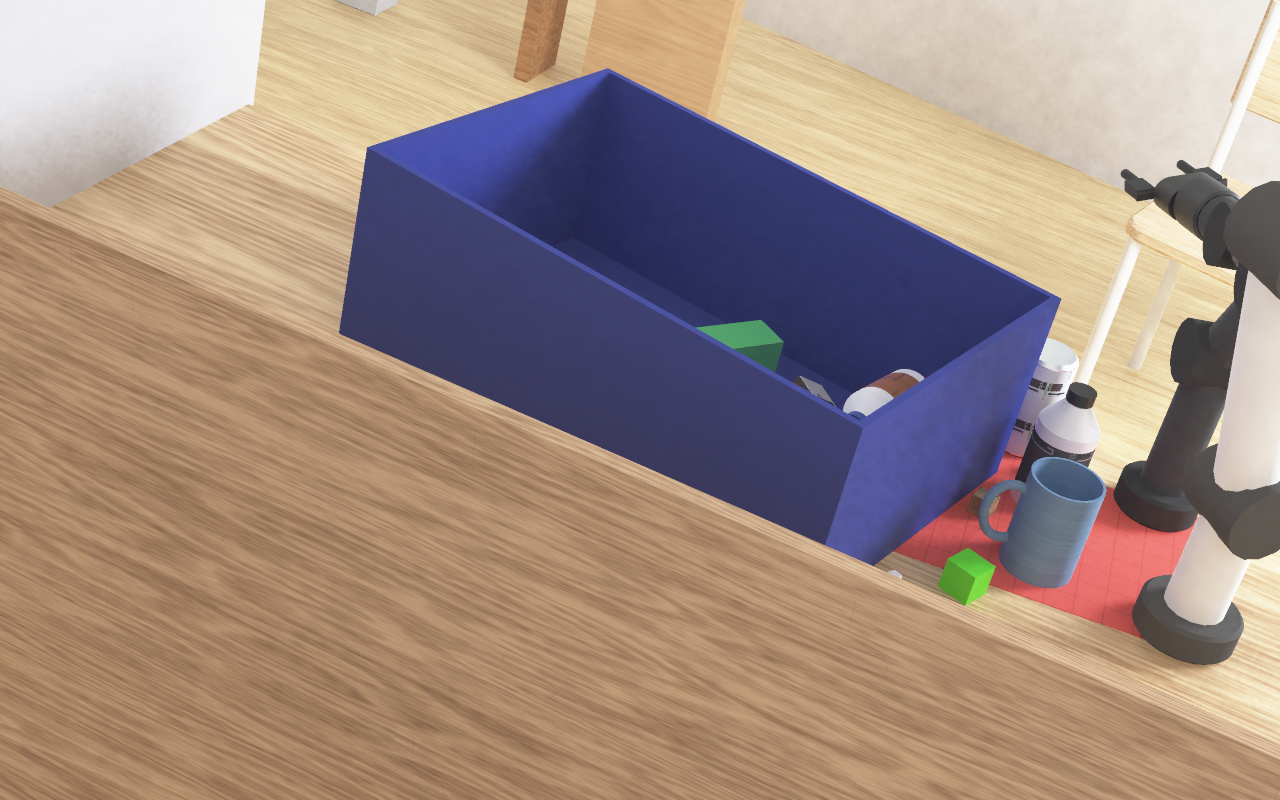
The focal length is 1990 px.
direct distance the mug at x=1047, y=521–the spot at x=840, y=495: 1 ft
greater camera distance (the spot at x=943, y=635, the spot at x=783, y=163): the spot at x=783, y=163
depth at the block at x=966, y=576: 6 ft
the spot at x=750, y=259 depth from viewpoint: 7 ft
